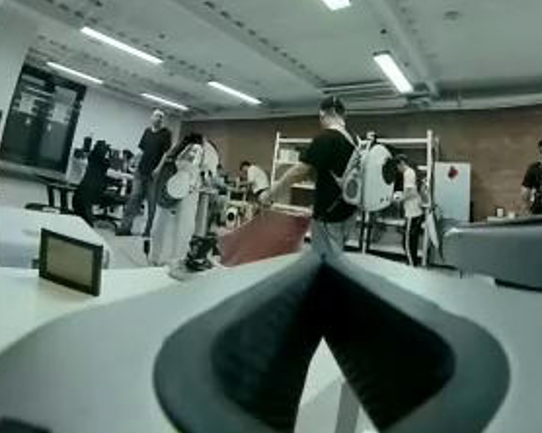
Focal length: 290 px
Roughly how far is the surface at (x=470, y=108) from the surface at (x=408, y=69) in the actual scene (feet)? 4.6
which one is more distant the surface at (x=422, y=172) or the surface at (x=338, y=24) surface at (x=422, y=172)
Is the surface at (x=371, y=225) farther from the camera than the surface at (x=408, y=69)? Yes
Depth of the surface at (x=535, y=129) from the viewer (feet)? 11.2
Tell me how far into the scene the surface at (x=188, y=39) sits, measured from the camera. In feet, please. 12.1
